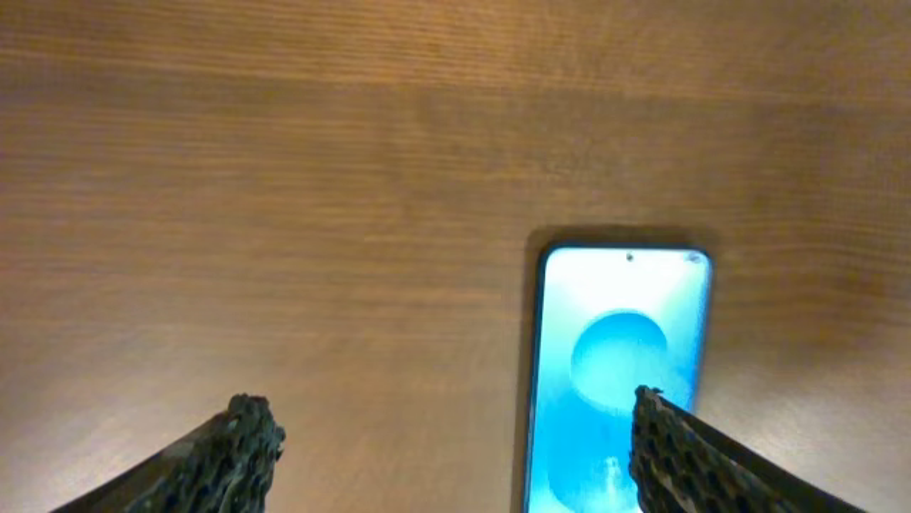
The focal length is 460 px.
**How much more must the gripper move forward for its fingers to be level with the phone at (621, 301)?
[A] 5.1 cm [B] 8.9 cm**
B

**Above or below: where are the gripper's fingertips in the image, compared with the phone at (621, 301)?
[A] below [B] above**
A

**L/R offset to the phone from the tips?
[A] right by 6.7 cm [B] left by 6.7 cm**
A

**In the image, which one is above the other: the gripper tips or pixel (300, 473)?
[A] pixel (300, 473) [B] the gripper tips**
B

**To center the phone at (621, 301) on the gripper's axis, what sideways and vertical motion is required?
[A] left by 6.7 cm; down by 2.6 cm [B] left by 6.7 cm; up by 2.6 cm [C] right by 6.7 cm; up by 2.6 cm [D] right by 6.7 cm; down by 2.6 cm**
D

